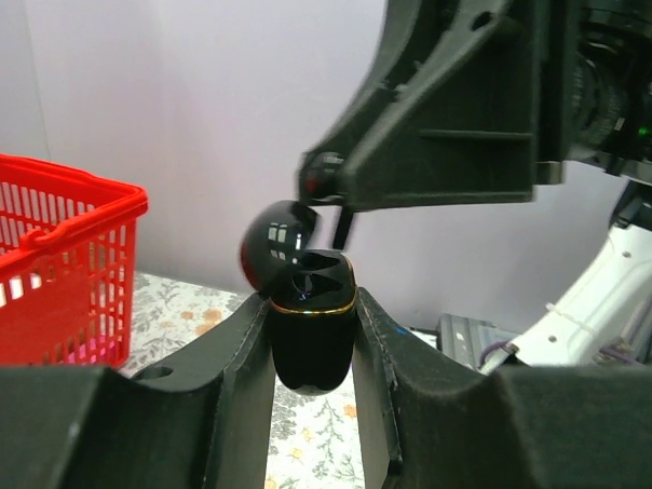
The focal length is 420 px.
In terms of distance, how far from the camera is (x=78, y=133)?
726 millimetres

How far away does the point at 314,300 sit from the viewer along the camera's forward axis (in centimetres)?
11.3

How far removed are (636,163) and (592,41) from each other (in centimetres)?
9.0

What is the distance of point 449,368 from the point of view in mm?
77

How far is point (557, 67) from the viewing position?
0.160m

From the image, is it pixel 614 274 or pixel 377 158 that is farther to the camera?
pixel 614 274

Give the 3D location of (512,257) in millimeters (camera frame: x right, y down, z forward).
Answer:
(293, 20, 669)

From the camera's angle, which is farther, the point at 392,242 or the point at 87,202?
the point at 392,242

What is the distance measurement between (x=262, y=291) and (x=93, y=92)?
2.404 feet

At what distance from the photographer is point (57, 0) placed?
63.6 centimetres

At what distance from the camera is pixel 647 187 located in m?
0.444

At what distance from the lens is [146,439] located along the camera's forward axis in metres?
0.041

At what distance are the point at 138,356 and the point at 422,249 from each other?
0.455 m

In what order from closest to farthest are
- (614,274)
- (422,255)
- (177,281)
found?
(614,274)
(422,255)
(177,281)

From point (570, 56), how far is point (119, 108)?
27.76 inches

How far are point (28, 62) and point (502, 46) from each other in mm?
805

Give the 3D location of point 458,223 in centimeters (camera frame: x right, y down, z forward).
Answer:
(20.6, -3.2, 66.3)

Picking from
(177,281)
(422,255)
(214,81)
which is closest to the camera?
(214,81)

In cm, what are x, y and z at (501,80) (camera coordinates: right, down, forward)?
(6.6, -6.1, 15.8)

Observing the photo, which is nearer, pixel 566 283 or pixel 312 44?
pixel 312 44

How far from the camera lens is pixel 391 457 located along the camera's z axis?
0.206 ft

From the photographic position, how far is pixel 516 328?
72.1 centimetres

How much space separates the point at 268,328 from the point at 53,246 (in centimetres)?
34.3
